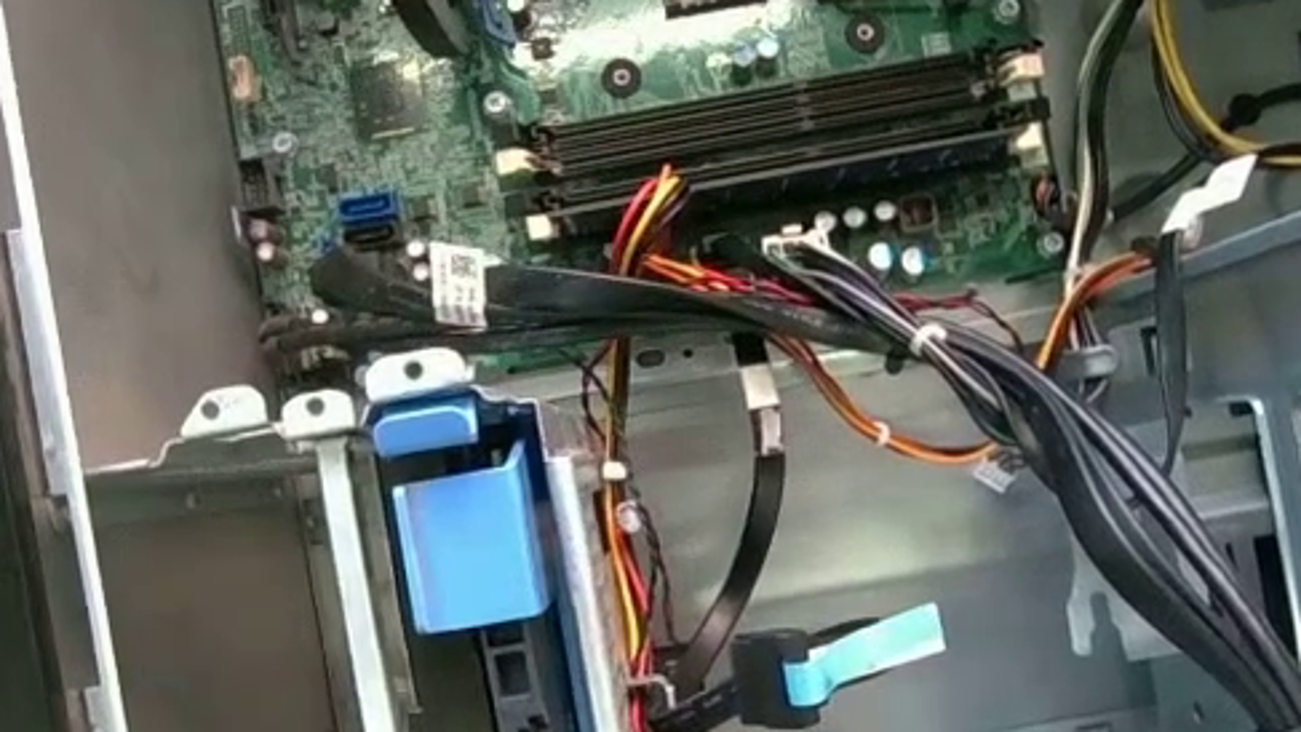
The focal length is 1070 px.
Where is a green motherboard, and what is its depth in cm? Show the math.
Location: (650, 14)
Edge pixels: (224, 54), (1028, 20)
Size in pixels = √((1028 - 224)² + (54 - 20)²) = 805 px
Real size ≈ 24.5 cm
Distance = focal length × real size / size in pixels = 1070 × 24.5 / 805 = 32.6 cm
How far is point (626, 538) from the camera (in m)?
0.264
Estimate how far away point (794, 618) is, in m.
0.337
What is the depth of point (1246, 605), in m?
0.210
